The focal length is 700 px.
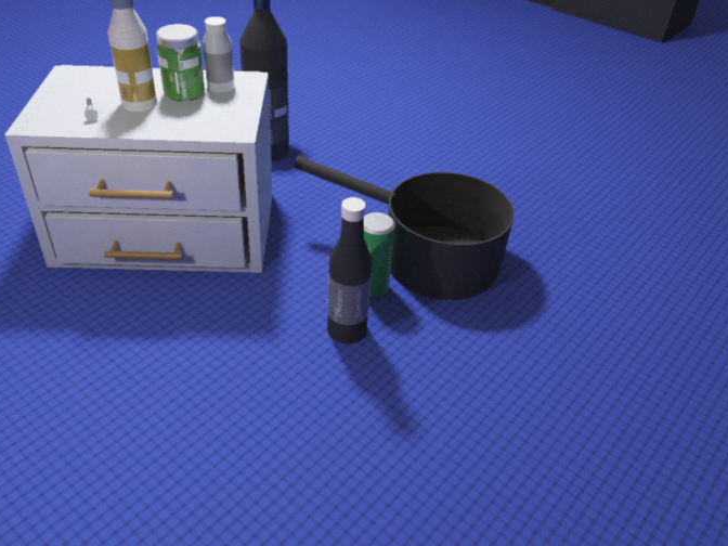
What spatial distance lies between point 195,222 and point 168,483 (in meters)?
0.40

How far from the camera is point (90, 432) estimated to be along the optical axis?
2.910ft

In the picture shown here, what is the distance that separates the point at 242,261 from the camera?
110.9 centimetres

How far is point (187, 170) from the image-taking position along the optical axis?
1.00 metres

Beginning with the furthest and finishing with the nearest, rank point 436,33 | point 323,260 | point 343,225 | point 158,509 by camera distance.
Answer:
point 436,33, point 323,260, point 343,225, point 158,509

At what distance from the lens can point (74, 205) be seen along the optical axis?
1.03m

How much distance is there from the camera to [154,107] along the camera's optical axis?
1.04 meters

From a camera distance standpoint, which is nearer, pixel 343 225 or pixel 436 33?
pixel 343 225

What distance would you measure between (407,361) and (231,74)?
52.2 cm

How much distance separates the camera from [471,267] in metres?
1.07

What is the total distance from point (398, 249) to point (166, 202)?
0.36 m

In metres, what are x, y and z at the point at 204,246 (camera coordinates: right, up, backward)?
(-0.251, 0.042, -1.087)

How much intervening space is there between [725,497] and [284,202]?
83.9 cm

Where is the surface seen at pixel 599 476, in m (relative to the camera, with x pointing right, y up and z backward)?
(0.296, -0.255, -0.882)

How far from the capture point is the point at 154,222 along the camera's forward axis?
1.05 metres

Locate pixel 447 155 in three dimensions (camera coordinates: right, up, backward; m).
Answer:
(0.175, 0.245, -1.452)

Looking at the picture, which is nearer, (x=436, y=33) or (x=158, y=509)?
(x=158, y=509)

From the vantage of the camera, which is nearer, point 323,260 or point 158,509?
point 158,509

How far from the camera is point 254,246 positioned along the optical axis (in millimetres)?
1104

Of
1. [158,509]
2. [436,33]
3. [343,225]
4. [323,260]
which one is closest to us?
[158,509]

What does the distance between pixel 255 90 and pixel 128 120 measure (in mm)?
206

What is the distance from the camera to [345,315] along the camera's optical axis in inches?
39.05

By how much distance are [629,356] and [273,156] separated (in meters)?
0.76
